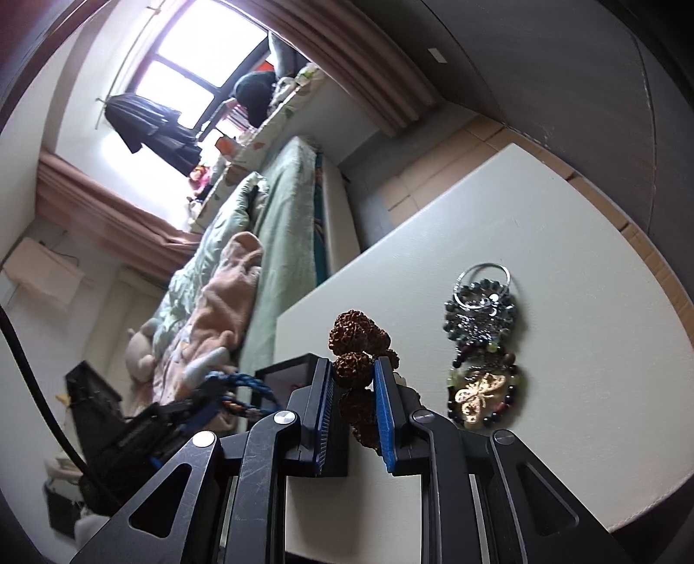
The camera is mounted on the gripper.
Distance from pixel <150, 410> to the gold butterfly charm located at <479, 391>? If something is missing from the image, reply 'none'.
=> 236 mm
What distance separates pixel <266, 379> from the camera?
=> 303 mm
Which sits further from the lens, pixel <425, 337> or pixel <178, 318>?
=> pixel <178, 318>
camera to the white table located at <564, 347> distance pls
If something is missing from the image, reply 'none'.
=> 138 mm
